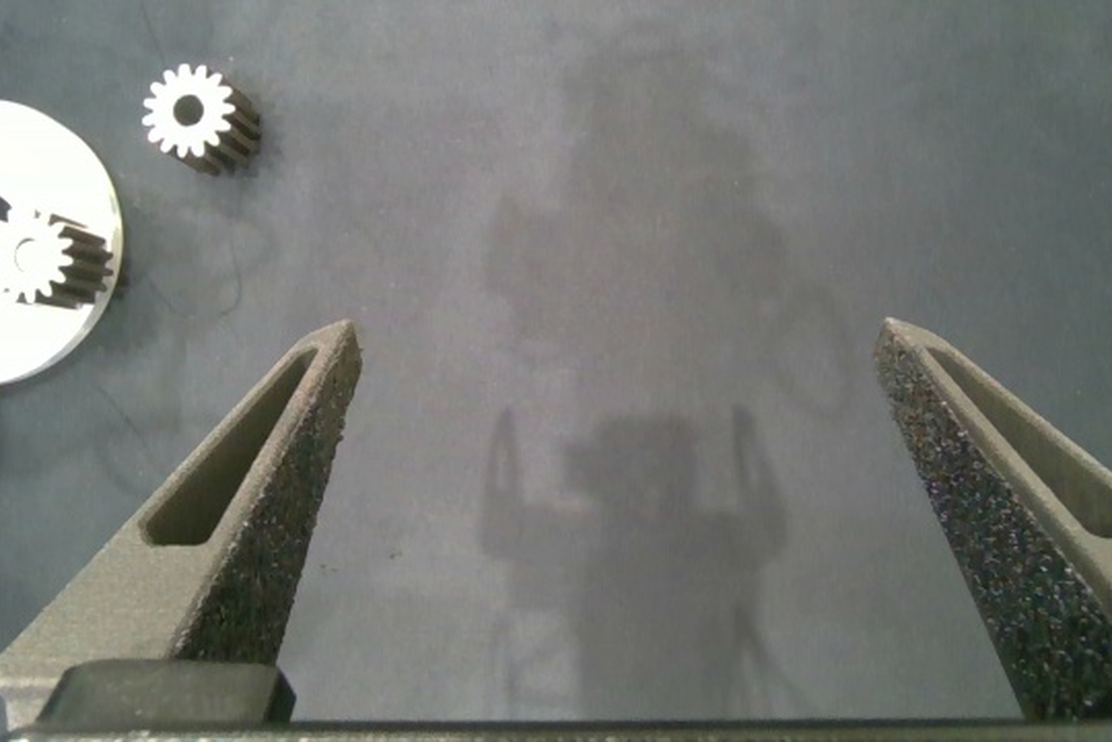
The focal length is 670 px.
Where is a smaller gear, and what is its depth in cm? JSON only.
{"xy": [44, 256], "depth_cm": 28.6}
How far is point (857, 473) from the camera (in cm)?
28.8
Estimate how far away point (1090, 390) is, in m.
0.283
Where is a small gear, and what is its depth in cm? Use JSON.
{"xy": [204, 122], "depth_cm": 29.3}
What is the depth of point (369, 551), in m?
0.302
